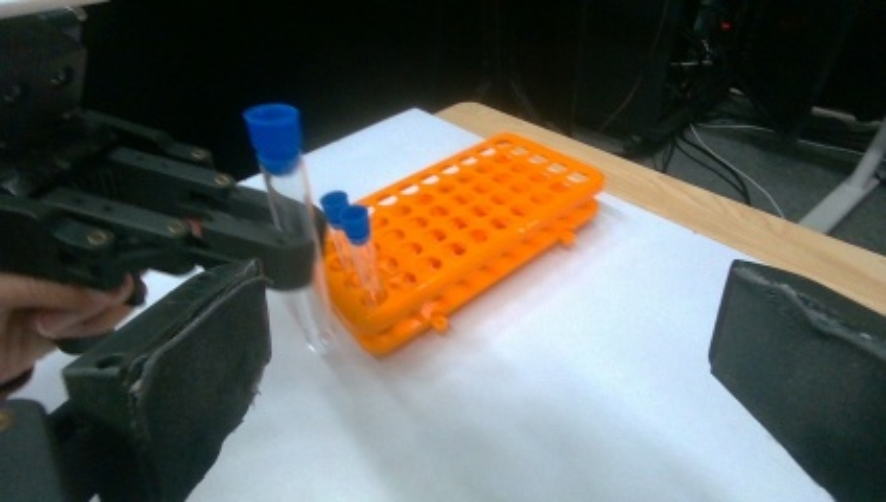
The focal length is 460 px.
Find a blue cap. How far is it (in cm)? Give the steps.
Position in the image: (272, 120)
Endpoints: (268, 104), (288, 170)
Apparent size = √((288 − 268)² + (170 − 104)²) = 69 px
Real size ≈ 2.2 cm
Depth = focal length × real size ÷ apparent size = 460 × 2.2 ÷ 69 = 14.7 cm
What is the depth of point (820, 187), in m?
1.429
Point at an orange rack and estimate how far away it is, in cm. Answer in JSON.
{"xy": [469, 216], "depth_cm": 35.1}
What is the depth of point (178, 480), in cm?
6.2
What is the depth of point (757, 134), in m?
1.703
